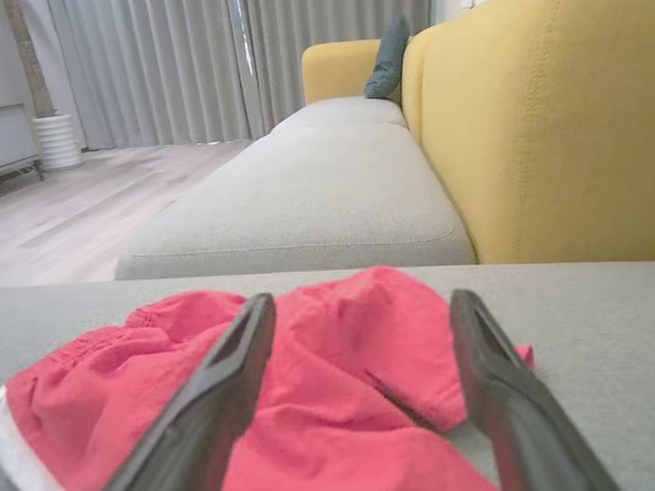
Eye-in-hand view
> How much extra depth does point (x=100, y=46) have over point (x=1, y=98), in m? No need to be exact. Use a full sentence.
The distance from the camera to point (x=100, y=46) exceeds that to point (x=1, y=98) by 0.6 m.
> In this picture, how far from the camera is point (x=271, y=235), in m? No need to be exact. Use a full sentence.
Relative to the camera, point (x=271, y=235) sits at a depth of 0.7 m.
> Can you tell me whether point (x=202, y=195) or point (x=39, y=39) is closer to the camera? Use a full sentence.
Measured from the camera, the closer of point (x=202, y=195) and point (x=39, y=39) is point (x=202, y=195).
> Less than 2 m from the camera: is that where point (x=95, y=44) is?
nope
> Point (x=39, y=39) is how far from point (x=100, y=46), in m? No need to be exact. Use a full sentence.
Going straight from point (x=100, y=46) to point (x=39, y=39) covers 0.4 m.
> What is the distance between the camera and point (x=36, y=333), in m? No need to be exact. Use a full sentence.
Point (x=36, y=333) appears at a camera distance of 0.4 m.
